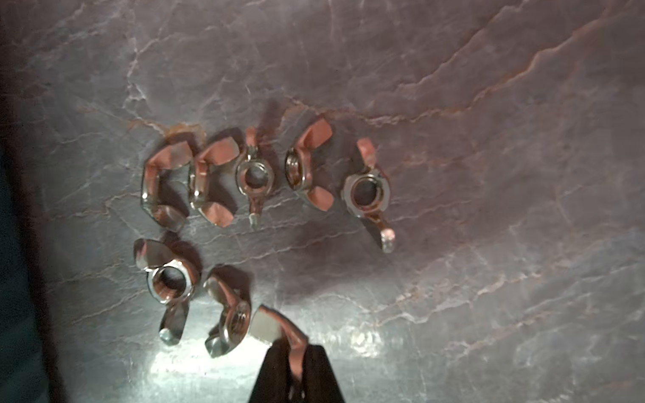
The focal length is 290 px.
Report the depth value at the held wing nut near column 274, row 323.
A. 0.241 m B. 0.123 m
B.
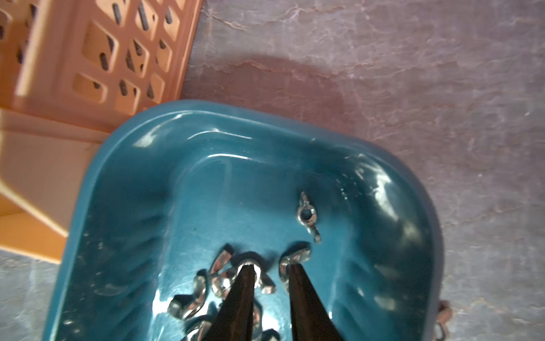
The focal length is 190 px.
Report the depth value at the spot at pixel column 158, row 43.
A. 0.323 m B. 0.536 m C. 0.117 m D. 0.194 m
C.
